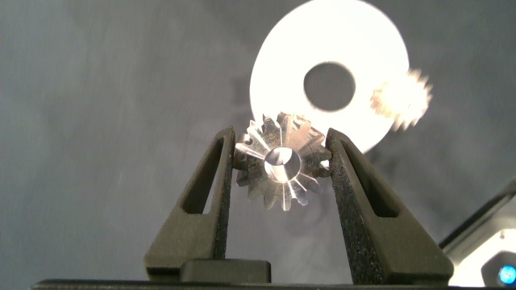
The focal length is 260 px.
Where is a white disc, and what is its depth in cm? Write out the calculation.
Position in the image: (337, 31)
Edges: (262, 46), (382, 82)
Size in pixels = sqrt((382 - 262)^2 + (82 - 46)^2) = 125 px
Real size ≈ 11.1 cm
Distance = focal length * real size / size in pixels = 260 * 11.1 / 125 = 23.1 cm
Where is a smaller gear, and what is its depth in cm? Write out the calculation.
Position in the image: (401, 97)
Edges: (387, 81), (422, 114)
Size in pixels = sqrt((422 - 387)^2 + (114 - 81)^2) = 48 px
Real size ≈ 4.0 cm
Distance = focal length * real size / size in pixels = 260 * 4.0 / 48 = 21.7 cm
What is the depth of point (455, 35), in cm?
23.4
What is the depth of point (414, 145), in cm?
25.7
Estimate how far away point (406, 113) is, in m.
0.22
